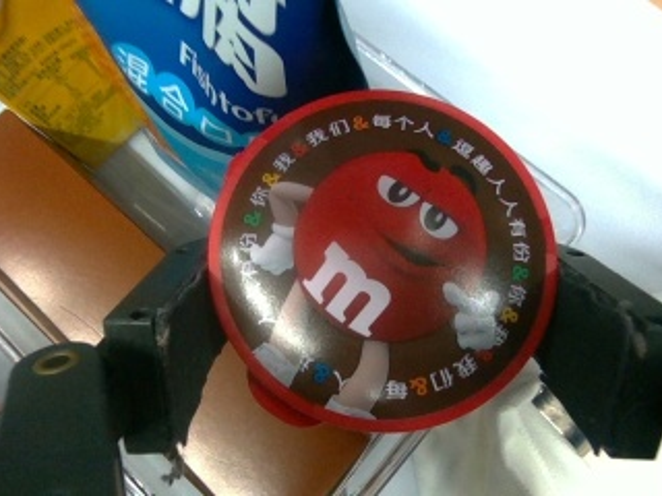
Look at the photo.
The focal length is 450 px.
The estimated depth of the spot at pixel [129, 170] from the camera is twenty-three centimetres.
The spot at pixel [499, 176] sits nine centimetres from the camera.
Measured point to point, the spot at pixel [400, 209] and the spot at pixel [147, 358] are five centimetres apart.
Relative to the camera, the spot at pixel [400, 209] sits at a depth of eight centimetres.
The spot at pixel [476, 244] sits eight centimetres from the camera.
